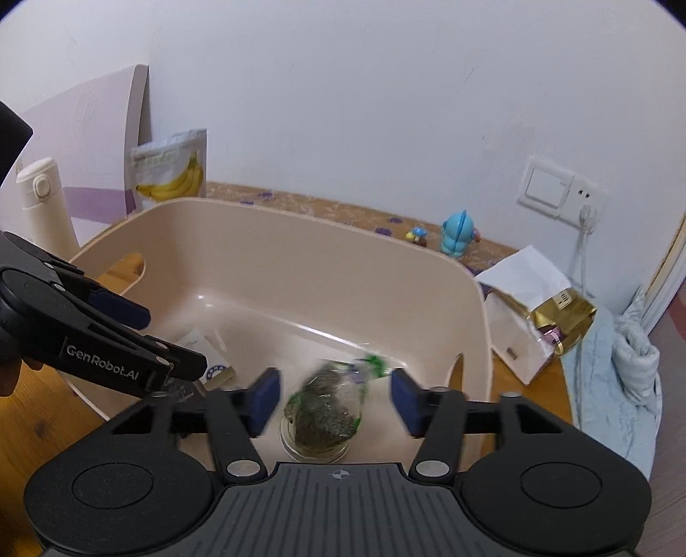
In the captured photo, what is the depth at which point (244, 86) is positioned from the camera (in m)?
0.481

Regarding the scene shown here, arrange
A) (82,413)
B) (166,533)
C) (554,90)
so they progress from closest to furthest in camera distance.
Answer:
(166,533) → (82,413) → (554,90)

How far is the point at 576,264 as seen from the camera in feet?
1.649

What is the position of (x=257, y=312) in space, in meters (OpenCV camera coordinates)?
(-0.086, 0.011, 0.328)

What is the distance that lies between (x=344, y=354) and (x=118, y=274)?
1.079 feet

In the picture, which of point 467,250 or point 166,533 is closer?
point 166,533

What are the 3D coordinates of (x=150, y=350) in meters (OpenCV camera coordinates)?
(-0.090, 0.023, 0.133)

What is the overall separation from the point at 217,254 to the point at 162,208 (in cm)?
7.5

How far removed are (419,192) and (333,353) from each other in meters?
0.363

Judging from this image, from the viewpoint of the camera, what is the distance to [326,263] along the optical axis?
0.275m

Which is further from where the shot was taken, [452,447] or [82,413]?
[82,413]

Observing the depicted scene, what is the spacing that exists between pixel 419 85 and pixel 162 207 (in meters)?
0.419

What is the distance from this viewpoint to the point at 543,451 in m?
0.055

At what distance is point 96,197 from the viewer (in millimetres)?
604

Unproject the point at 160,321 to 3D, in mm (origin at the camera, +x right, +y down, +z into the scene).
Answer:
(-190, 21, 304)

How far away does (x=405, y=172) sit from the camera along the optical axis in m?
0.516

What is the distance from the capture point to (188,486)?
4.8 centimetres

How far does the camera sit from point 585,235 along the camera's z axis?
18.00 inches

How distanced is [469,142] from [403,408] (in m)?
0.492

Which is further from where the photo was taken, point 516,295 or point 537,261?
point 537,261

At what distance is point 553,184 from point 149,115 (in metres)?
0.849

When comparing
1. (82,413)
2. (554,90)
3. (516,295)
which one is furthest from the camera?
(554,90)

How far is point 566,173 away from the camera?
414 mm
